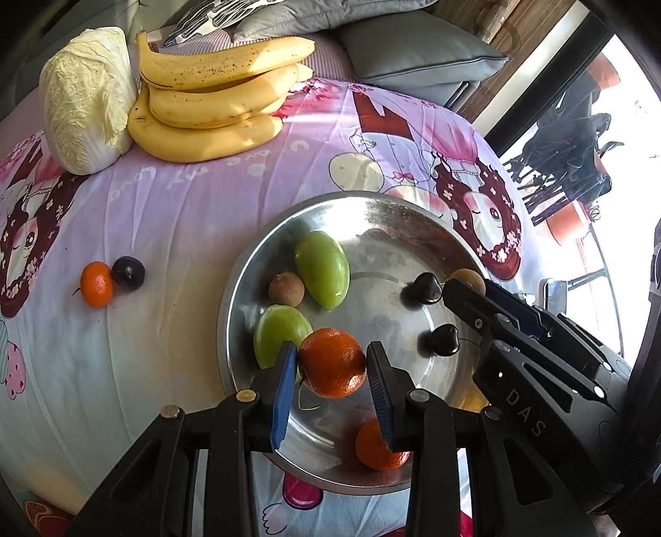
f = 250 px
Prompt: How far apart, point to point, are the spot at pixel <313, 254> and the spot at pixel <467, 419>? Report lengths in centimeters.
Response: 14

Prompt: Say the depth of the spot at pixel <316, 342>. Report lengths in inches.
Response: 5

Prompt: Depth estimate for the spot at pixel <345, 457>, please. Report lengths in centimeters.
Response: 15

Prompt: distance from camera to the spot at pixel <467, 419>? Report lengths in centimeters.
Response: 7

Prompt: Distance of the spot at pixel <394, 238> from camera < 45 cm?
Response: Yes

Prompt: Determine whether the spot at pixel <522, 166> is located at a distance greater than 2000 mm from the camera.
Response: No

